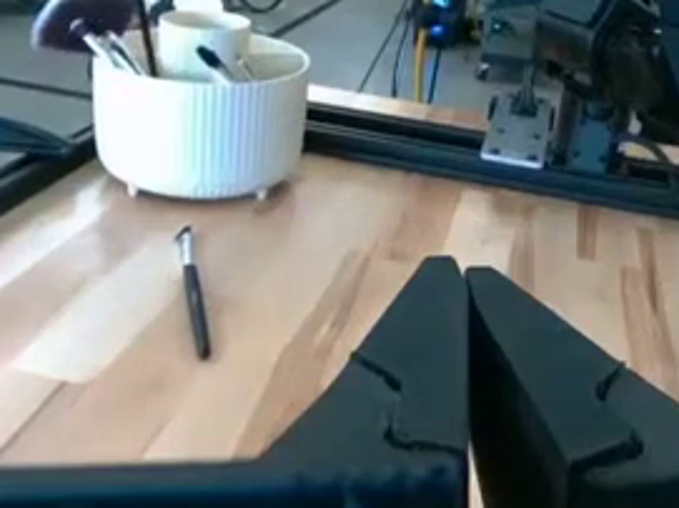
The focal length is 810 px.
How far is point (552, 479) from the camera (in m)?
0.066
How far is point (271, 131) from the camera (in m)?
0.546
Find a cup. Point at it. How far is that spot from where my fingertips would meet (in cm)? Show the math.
Where the fingertips would meet: at (473, 299), depth ≈ 11.0 cm
Cup: at (194, 28), depth ≈ 52.7 cm
Forward = object depth − fingertip depth = 52.7 − 11.0 = 41.7 cm
Right of the fingertips ≈ -14.3 cm
Down from the fingertips ≈ -10.3 cm
Straight-line distance = √(forward² + right² + down²) = √(41.7² + (-14.3)² + (-10.3)²) = 45.3 cm
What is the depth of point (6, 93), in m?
3.070
